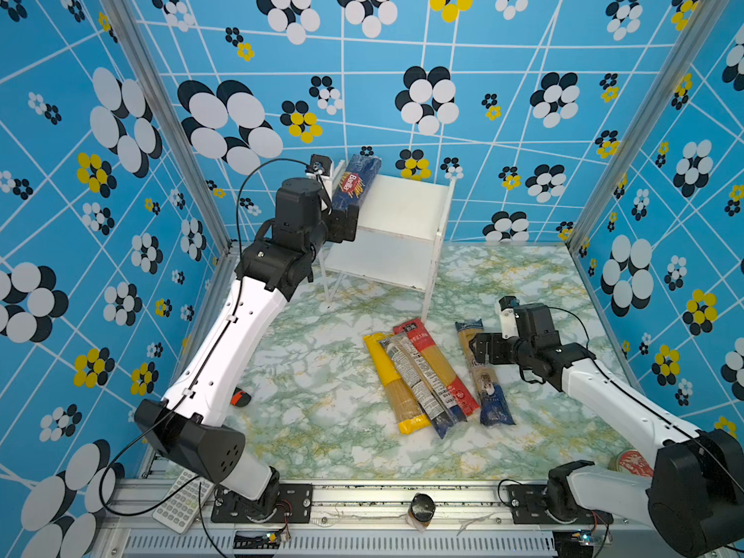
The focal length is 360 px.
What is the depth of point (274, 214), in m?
1.179
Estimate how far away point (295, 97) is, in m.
0.901
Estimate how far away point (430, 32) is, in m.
0.796
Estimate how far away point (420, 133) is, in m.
0.972
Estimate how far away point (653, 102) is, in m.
0.868
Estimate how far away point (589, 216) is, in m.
1.136
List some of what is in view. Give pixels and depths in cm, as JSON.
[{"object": "red spaghetti bag", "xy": [413, 329], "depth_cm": 97.8}, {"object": "white two-tier shelf", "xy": [396, 238], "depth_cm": 78.8}]
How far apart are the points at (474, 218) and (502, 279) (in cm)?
21.9
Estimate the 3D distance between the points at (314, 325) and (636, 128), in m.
0.987
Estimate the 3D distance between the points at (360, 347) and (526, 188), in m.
0.687
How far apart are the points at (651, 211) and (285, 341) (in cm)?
101.5
